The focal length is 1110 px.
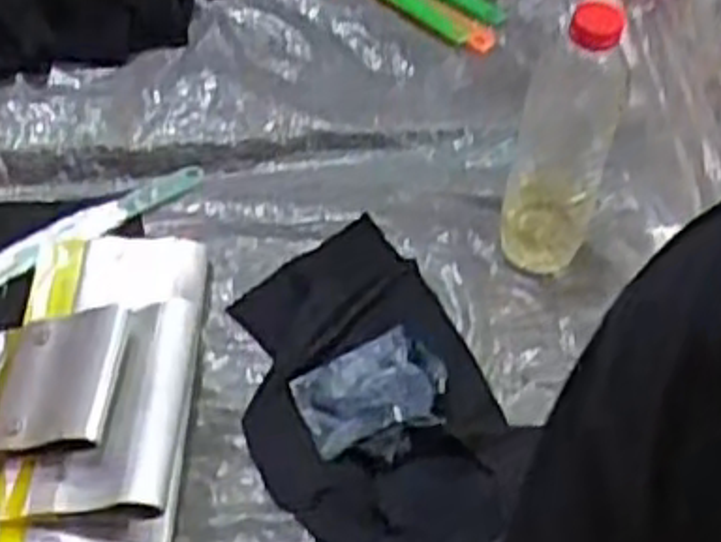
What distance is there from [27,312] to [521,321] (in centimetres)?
37.0

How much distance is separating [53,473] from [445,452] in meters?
0.259

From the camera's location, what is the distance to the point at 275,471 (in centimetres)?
73.8

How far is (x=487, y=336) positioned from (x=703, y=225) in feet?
1.705

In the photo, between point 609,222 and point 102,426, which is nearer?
point 102,426

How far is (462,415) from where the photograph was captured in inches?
30.22

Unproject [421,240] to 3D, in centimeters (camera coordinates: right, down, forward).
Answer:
(4.7, -2.3, 86.6)

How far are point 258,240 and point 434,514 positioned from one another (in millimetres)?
261

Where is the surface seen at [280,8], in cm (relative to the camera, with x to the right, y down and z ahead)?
(-7.3, -23.8, 101.1)

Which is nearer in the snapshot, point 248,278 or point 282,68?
point 248,278

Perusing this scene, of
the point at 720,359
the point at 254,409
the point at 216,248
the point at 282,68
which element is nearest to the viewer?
the point at 720,359

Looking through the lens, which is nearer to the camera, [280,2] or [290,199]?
[290,199]

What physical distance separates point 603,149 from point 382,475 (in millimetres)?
265

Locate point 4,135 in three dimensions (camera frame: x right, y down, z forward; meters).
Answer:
(-0.300, -0.114, 0.927)

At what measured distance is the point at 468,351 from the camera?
0.801m

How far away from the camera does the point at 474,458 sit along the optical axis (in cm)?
74.5

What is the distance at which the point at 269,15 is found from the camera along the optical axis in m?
0.988

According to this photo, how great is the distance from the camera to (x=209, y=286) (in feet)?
2.745

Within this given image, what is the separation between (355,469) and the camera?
74.2 cm

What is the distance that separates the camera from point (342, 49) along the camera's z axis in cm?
96.9

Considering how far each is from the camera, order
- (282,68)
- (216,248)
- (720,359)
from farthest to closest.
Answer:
(282,68)
(216,248)
(720,359)

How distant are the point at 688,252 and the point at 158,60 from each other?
2.326 ft

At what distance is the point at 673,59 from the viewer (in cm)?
101.4
